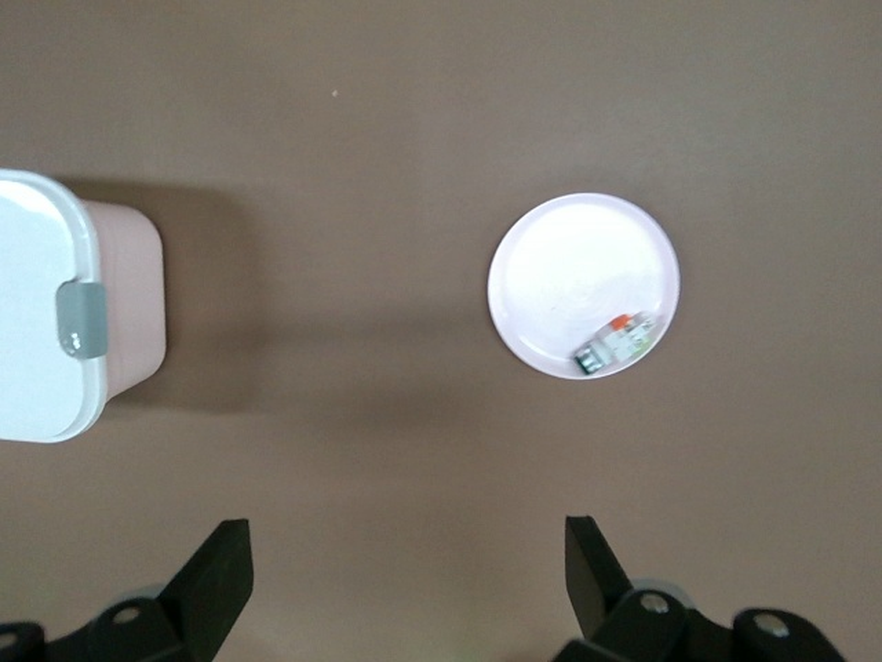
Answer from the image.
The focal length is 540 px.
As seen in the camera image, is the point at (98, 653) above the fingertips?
No
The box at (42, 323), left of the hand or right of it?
Left
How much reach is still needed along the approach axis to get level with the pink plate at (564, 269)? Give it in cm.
38.3 centimeters
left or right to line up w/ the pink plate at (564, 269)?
Right
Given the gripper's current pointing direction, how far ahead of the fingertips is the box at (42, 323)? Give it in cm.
29.8 centimeters
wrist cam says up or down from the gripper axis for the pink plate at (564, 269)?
Up
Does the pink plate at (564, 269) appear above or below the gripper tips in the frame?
Above
